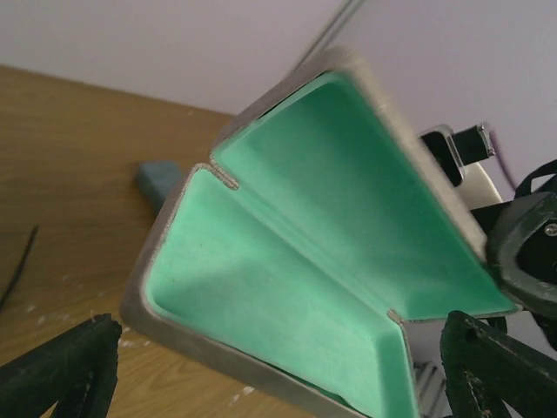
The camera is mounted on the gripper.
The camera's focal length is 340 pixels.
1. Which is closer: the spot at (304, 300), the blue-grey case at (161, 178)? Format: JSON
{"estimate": "spot at (304, 300)"}
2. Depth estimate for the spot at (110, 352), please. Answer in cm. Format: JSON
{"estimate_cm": 9}
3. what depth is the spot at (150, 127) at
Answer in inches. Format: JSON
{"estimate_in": 25}
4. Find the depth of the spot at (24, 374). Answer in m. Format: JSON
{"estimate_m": 0.06}
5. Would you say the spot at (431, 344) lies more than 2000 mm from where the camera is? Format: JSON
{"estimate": false}
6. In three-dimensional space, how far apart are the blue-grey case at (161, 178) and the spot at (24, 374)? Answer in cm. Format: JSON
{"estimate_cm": 47}
